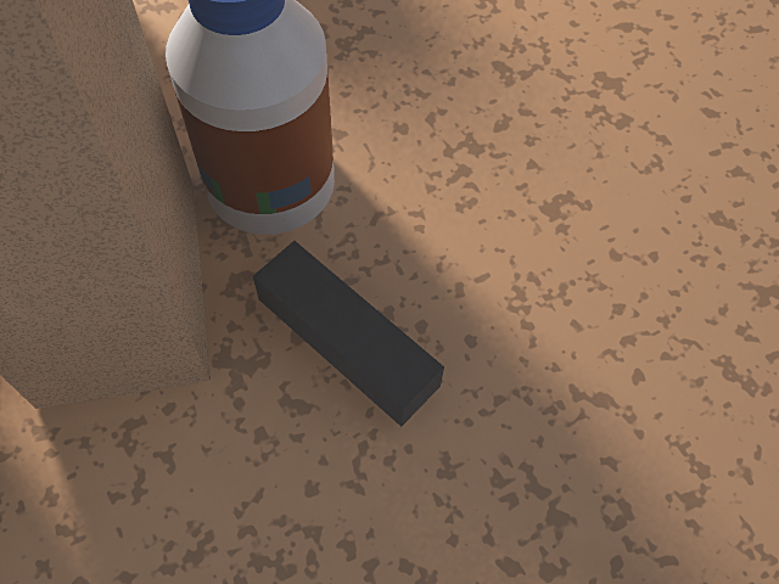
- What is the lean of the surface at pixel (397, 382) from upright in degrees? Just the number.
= 90
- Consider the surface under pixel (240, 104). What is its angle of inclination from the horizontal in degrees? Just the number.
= 60
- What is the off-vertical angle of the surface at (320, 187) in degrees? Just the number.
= 1
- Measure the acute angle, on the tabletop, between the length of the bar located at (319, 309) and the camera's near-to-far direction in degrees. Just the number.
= 49
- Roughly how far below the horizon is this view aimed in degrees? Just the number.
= 62
